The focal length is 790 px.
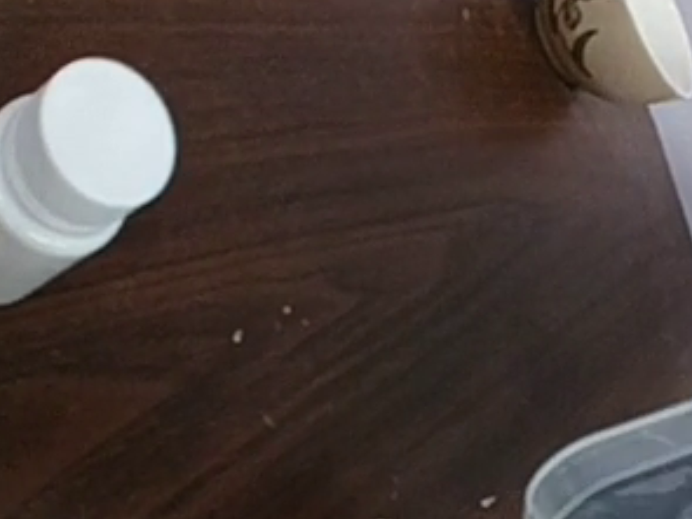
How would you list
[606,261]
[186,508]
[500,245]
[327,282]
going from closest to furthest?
1. [186,508]
2. [327,282]
3. [500,245]
4. [606,261]

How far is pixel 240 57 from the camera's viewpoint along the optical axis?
0.253m

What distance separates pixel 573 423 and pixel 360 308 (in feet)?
0.472

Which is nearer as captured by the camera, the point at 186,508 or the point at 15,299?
the point at 15,299

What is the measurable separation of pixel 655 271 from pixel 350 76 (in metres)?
0.285

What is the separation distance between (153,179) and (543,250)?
0.864 feet

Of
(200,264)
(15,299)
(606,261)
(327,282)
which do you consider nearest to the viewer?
(15,299)

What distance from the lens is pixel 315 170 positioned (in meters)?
0.264

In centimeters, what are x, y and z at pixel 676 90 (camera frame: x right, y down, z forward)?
(18.0, -9.9, 40.8)

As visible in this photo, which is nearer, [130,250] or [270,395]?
[130,250]

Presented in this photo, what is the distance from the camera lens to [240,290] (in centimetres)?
22.6

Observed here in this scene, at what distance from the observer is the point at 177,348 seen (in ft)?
0.670

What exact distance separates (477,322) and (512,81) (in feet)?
0.486

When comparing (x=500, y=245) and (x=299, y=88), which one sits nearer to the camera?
(x=299, y=88)

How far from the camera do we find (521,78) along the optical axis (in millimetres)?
405

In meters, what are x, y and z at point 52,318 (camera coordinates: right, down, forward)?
(-0.070, 0.012, 0.181)

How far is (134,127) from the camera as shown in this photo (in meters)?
0.139

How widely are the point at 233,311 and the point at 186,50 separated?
0.081 m

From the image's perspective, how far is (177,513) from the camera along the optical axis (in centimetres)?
18.8

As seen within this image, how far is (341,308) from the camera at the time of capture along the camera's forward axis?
0.256 meters

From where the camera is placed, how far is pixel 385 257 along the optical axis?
28.0 cm

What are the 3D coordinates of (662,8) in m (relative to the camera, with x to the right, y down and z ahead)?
(0.194, -0.166, 0.461)

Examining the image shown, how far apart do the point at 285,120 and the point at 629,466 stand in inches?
7.38
